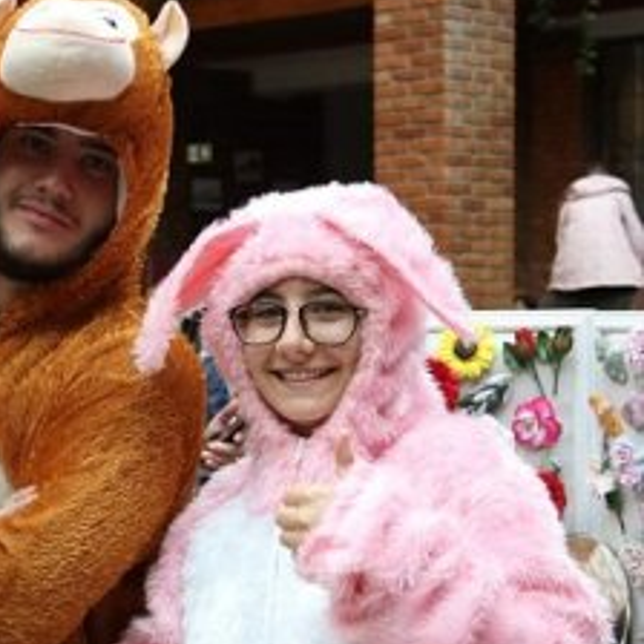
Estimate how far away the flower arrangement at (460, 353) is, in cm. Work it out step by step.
Edge pixels: (433, 354), (497, 354)
Physical size ≈ 11.0 cm
Size in pixels = 497 - 433 = 64 px
Focal length ≈ 1600 px
Distance = focal length × physical size / size in pixels = 1600 × 11.0 / 64 = 275.0 cm
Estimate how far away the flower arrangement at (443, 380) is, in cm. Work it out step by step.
Edge pixels: (430, 356), (455, 409)
Physical size ≈ 10.0 cm
Size in pixels = √((455 - 430)² + (409 - 356)²) = 59 px
Distance = focal length × physical size / size in pixels = 1600 × 10.0 / 59 = 271.2 cm
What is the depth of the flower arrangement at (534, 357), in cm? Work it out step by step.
Edge pixels: (503, 348), (572, 348)
Physical size ≈ 11.9 cm
Size in pixels = 572 - 503 = 69 px
Distance = focal length × physical size / size in pixels = 1600 × 11.9 / 69 = 275.9 cm
